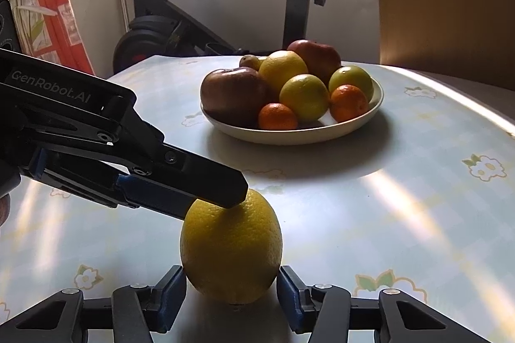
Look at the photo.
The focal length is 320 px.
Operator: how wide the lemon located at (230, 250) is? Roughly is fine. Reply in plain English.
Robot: 43 mm
